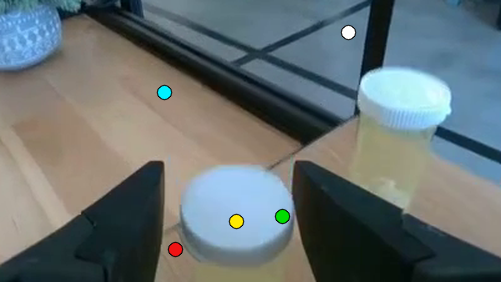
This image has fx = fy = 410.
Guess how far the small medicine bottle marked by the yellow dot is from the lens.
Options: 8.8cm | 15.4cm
8.8cm
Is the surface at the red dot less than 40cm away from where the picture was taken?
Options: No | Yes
Yes
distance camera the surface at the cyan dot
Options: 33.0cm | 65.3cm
33.0cm
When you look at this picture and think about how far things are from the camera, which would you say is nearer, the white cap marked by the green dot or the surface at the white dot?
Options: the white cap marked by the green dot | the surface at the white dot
the white cap marked by the green dot
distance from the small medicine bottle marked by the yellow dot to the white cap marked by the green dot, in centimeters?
1.0cm
